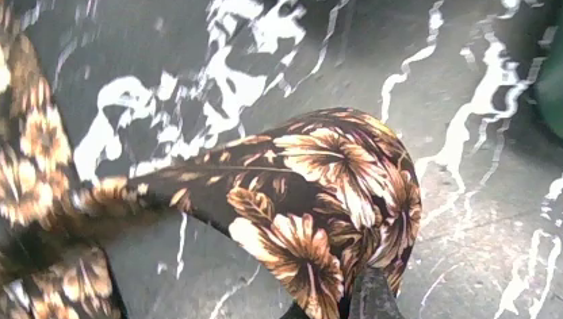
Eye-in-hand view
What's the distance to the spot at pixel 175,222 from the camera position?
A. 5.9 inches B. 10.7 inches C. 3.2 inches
B.
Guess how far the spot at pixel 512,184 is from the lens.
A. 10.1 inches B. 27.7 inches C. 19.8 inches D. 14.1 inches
A.
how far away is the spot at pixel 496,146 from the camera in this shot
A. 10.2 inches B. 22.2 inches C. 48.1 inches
A.
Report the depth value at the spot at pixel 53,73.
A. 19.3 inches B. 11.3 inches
B.
